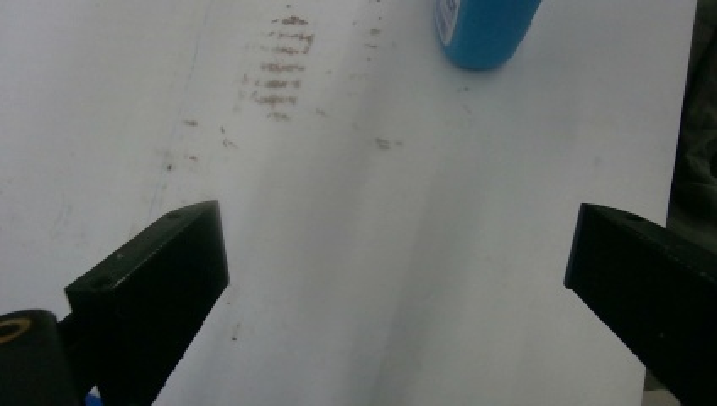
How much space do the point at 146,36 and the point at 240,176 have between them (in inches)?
4.92

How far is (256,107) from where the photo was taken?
0.234 metres

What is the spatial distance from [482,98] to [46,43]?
303mm

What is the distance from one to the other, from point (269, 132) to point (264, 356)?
0.133 metres

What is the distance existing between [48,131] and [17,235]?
0.072 meters

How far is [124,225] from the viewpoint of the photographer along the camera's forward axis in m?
0.230

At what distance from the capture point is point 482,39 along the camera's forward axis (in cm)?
19.1

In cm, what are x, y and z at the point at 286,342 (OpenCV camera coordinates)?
(-4.0, 8.0, 20.9)

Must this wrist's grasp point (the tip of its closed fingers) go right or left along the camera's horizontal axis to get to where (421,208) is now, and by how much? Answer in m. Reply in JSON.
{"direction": "right", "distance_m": 0.027}

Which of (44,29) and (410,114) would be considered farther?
(44,29)

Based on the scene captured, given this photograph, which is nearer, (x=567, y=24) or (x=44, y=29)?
(x=567, y=24)

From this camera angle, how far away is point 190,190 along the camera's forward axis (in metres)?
0.230

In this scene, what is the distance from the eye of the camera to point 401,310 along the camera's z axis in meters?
0.206

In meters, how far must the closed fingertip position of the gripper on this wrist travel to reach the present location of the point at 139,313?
0.070

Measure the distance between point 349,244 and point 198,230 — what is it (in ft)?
0.446

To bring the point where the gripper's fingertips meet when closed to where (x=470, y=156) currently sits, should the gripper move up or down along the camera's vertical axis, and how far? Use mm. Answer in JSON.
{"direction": "up", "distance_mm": 34}

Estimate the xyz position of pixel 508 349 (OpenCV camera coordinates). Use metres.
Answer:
(0.082, 0.080, 0.197)

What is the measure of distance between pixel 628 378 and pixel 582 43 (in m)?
0.191

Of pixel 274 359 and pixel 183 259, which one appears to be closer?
pixel 183 259

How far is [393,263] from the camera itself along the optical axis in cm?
21.0

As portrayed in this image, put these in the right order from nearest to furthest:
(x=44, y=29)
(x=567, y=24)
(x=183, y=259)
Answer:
(x=183, y=259) < (x=567, y=24) < (x=44, y=29)

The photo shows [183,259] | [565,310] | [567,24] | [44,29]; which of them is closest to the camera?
[183,259]

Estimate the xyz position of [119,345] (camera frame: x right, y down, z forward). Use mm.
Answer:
(-40, 24, 60)

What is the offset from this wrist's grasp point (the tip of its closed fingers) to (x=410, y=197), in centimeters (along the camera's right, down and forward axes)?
(2.0, -1.0, 10.3)

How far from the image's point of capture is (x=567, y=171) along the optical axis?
8.22 inches

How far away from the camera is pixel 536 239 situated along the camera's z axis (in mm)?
205

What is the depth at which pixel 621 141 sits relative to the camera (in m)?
0.209
